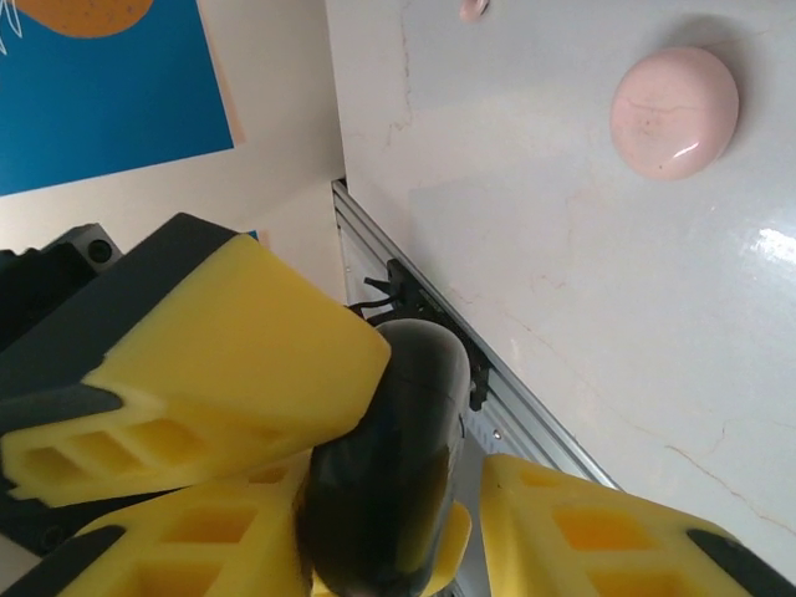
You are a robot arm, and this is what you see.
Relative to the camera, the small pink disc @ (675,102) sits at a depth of 177 mm.
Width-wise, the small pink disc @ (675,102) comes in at 46 mm.
